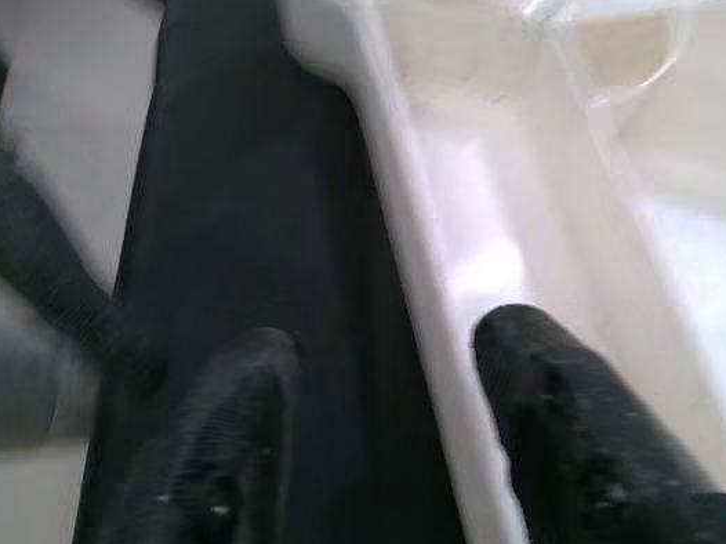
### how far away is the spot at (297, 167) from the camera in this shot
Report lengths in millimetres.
192

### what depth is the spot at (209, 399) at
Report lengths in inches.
2.9

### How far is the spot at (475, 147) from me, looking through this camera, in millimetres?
196

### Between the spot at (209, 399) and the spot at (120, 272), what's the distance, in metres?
0.111

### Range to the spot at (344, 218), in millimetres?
185

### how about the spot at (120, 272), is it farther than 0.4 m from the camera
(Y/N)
N

